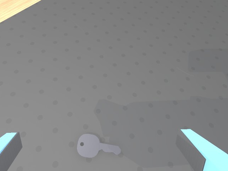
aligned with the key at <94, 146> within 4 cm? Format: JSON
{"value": false}
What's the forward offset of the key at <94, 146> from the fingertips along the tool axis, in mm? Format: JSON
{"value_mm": 50}
